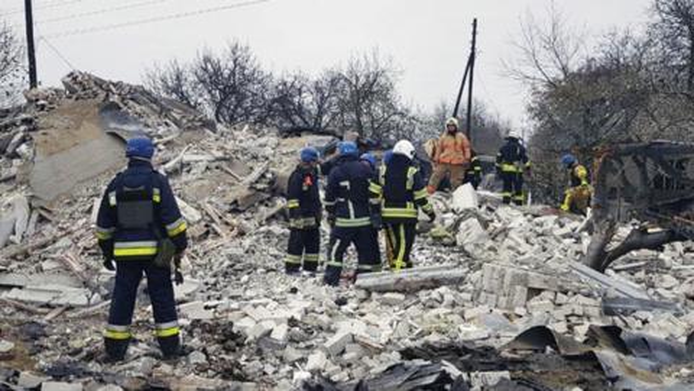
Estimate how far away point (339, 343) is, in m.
6.605
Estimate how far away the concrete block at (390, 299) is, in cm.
813.3
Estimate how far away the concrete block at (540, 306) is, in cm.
763.7
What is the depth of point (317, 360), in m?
6.363
